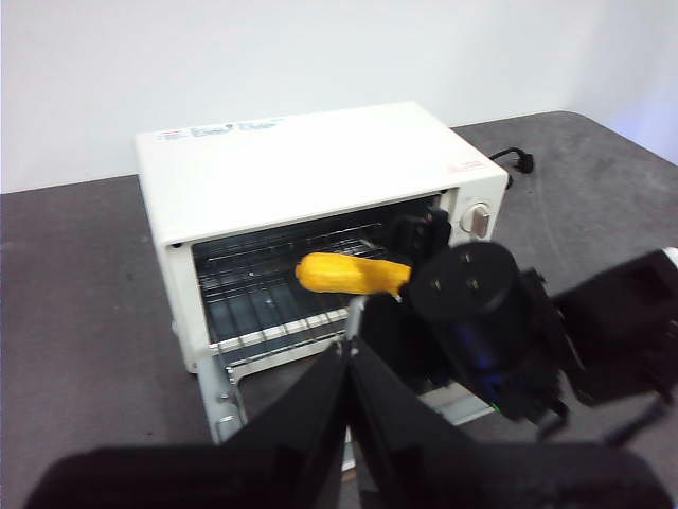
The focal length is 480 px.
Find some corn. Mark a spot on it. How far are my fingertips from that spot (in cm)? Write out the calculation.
Where the fingertips would meet: pixel (350, 370), depth ≈ 12.3 cm
Corn: pixel (350, 274), depth ≈ 47.5 cm
Forward = object depth - fingertip depth = 47.5 - 12.3 = 35.2 cm
Right of the fingertips ≈ 0.2 cm
Down from the fingertips ≈ -1.1 cm
Straight-line distance = √(forward² + right² + down²) = √(35.2² + 0.2² + (-1.1)²) = 35.2 cm
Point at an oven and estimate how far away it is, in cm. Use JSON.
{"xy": [287, 159], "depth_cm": 49.9}
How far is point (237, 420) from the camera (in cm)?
46.9
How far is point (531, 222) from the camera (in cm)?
78.8
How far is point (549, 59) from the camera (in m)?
1.04
